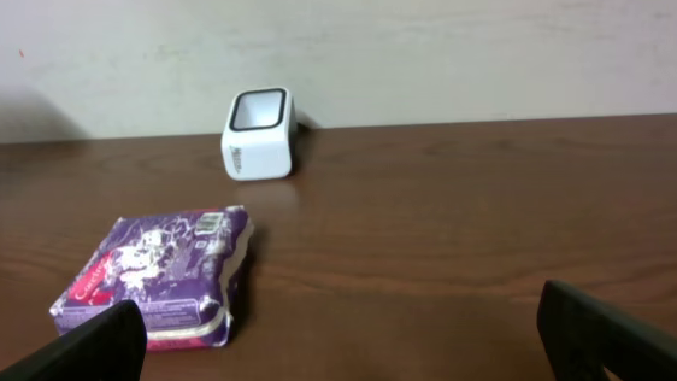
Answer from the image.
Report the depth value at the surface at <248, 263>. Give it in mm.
378 mm.
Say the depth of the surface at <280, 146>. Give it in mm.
483 mm.
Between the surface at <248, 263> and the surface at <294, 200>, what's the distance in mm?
109 mm.
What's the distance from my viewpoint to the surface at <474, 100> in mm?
571 mm.
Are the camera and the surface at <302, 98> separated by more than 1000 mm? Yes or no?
No.
